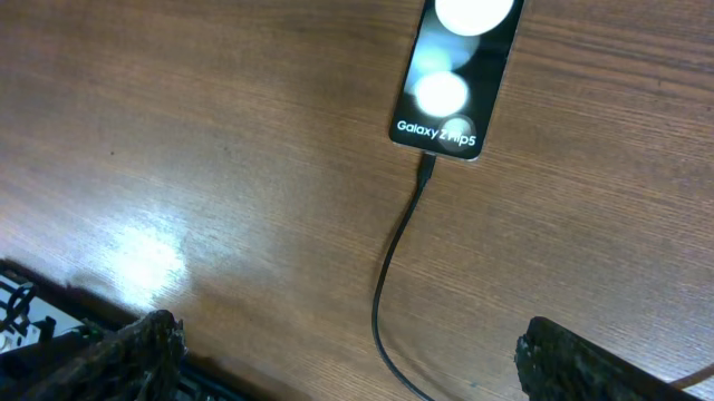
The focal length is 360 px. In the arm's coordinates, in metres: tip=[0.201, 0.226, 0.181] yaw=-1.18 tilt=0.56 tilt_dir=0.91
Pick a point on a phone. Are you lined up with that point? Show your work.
Phone: pixel (466, 27)
Where the gripper would land: (429, 258)
Error right in the image ≈ 0.028 m
Error up in the image ≈ 0.173 m
Image right, in the arm's axes = (cos(yaw), sin(yaw)) = (cos(-1.18), sin(-1.18)) = (0.381, -0.925)
Image up, in the arm's axes = (-sin(yaw), cos(yaw)) = (0.925, 0.381)
Move = error right × image right + error up × image up = 0.028 × (0.381, -0.925) + 0.173 × (0.925, 0.381) = (0.171, 0.040) m
Target = tip + move = (0.201, 0.226) + (0.171, 0.040) = (0.372, 0.266) m
Distance to move = √(0.171² + 0.040²) = 0.176 m
Lined up (within 0.02 m)? 0.176 ≥ 0.02, so no
